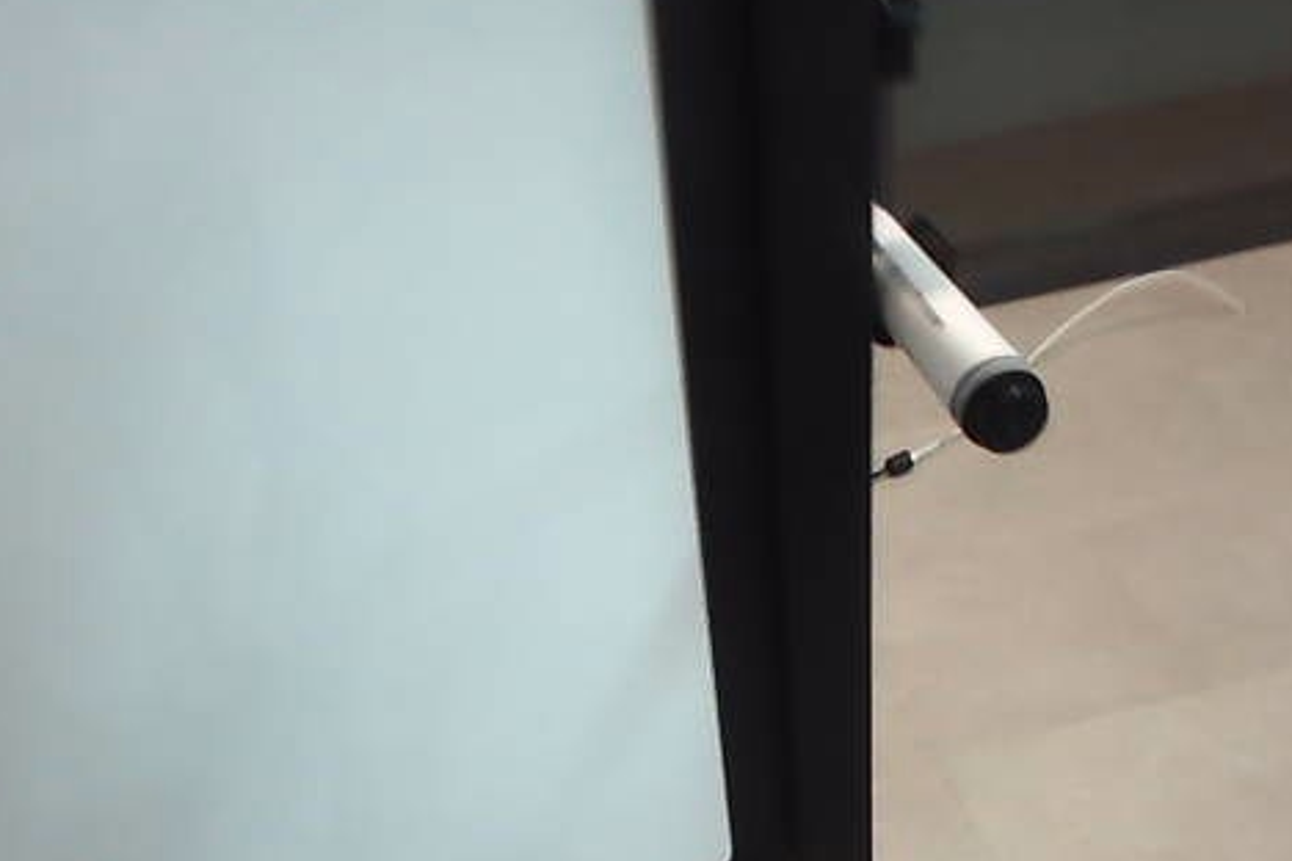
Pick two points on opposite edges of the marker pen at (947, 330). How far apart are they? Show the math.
Real size ≈ 1.6 cm
Edges: (913, 363), (975, 305)
Size in pixels = √((975 − 913)² + (363 − 305)²) = 85 px
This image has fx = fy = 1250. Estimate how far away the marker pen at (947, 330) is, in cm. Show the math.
Distance from the camera = focal length × real size / size in pixels = 1250 × 1.6 / 85 = 23.5 cm
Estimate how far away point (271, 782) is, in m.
0.301
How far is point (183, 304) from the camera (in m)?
0.230
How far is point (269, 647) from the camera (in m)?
0.278
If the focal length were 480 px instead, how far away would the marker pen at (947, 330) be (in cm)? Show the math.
Distance from the camera = focal length × real size / size in pixels = 480 × 1.6 / 85 = 9.0 cm
